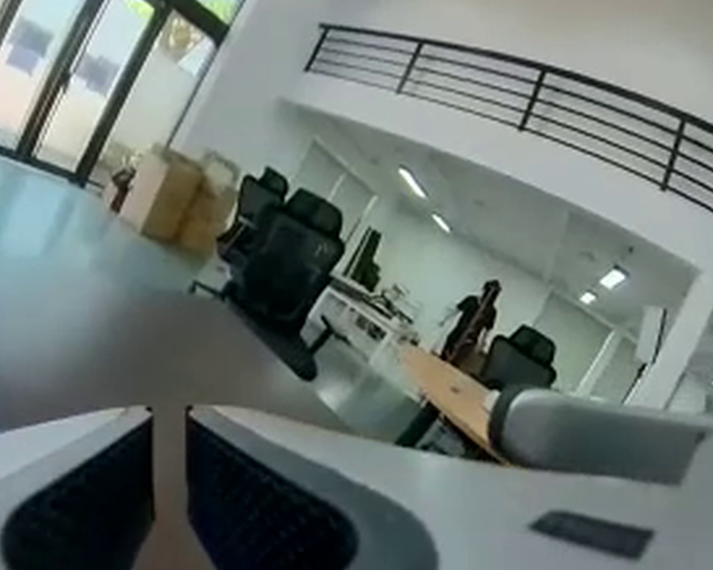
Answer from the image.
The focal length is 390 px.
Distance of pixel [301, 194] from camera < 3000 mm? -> Yes
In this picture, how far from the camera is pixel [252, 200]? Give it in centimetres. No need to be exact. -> 296 cm
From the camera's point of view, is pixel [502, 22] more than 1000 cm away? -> No
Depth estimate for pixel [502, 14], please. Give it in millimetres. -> 4427 mm
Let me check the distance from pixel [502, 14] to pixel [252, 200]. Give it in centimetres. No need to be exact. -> 395 cm
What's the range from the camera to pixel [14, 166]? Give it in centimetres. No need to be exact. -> 287 cm
